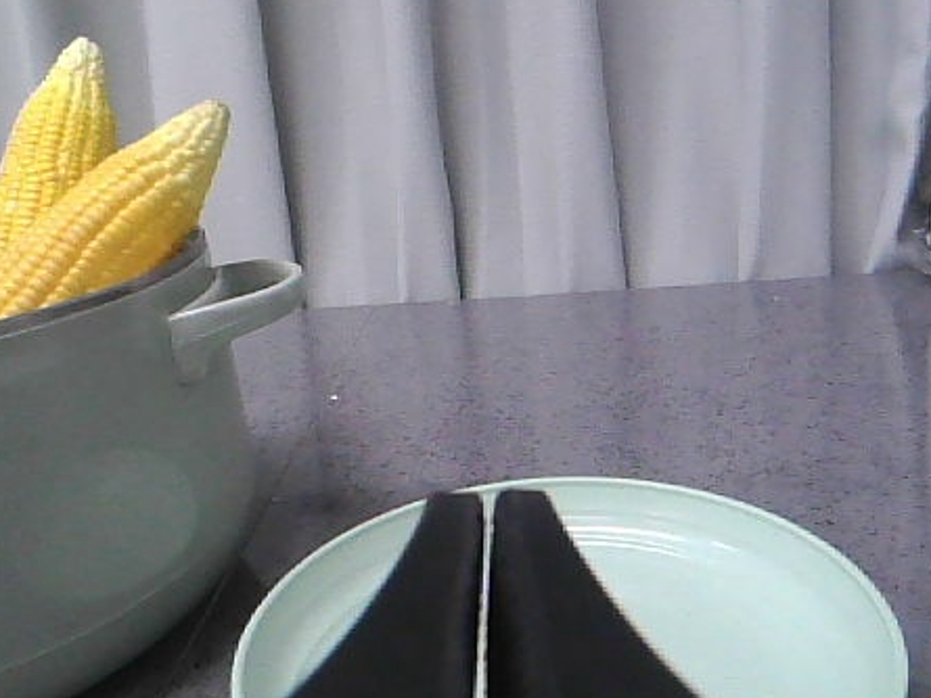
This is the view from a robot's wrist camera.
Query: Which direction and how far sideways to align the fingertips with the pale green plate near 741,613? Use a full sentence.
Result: The lateral shift required before the jaws line up with the pale green plate near 741,613 is 8.5 centimetres right.
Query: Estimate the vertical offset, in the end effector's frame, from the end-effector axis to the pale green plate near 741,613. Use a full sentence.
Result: In the eye-in-hand camera, the up/down gap between the gripper's aim and the pale green plate near 741,613 is 14.8 centimetres down.
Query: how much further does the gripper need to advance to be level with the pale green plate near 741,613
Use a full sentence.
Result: The fingertips would draw level with the pale green plate near 741,613 after a forward move of 18.4 centimetres.
